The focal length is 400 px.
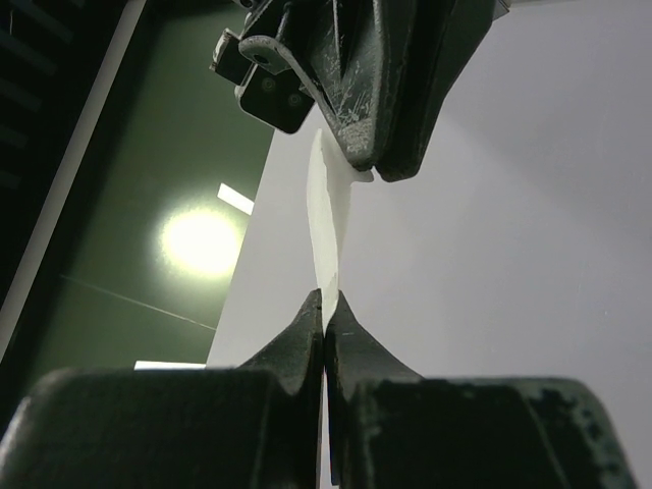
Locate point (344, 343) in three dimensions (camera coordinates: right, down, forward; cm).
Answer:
(0.3, 2.3, 9.3)

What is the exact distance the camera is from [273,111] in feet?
0.78

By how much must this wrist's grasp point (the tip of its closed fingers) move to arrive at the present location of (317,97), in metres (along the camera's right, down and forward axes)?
(-0.003, -0.069, -0.016)

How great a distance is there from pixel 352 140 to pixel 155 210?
1854 mm

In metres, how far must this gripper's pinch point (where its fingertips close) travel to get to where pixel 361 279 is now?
0.66

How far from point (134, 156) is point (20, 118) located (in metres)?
0.98

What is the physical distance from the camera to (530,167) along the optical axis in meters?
0.72

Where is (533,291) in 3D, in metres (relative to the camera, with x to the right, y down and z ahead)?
(0.336, 0.077, 0.663)

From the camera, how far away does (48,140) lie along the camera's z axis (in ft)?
7.28

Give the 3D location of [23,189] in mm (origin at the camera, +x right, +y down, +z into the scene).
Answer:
(-1705, -308, 2184)

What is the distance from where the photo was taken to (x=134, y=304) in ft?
5.55

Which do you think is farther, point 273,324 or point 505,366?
point 273,324

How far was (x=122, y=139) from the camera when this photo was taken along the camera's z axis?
2.00 m

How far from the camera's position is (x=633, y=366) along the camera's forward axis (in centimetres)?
57.9

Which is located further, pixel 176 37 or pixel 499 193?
pixel 176 37

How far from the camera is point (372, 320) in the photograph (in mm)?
774

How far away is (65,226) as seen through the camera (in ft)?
6.67

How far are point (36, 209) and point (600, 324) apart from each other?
2.50 meters

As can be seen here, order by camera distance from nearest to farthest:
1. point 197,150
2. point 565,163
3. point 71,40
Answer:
point 565,163 < point 197,150 < point 71,40

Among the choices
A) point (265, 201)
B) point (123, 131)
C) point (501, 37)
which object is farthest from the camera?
point (123, 131)

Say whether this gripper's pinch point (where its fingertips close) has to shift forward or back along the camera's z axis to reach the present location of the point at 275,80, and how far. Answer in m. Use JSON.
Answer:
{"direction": "forward", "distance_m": 0.083}

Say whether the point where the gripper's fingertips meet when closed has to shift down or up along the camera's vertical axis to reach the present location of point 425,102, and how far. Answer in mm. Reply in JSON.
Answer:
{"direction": "up", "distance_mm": 62}

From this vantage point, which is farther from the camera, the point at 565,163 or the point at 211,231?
the point at 211,231

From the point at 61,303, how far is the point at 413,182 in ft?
6.13

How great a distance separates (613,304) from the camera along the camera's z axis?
1.997 feet

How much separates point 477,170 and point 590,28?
33.0 cm

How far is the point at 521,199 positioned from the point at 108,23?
2.54 metres
